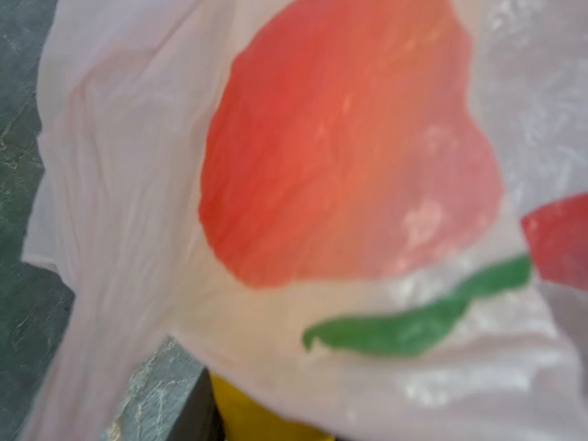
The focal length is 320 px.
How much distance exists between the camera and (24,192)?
0.626ft

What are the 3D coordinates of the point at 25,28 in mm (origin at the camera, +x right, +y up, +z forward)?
(-189, 126, 205)

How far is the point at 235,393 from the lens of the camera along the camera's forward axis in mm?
84

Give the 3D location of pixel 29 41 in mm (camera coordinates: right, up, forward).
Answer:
(-185, 117, 204)

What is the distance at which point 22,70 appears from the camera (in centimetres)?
20.0

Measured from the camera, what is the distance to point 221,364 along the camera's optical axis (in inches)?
6.43

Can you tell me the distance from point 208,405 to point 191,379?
0.13 metres

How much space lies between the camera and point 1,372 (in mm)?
176

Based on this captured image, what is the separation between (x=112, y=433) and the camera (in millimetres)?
182

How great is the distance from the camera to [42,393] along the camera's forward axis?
17.9 cm

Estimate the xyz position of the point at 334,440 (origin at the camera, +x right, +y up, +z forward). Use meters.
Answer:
(0.009, -0.049, 0.081)

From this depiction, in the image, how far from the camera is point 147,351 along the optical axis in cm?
19.1

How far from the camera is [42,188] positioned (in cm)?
19.3
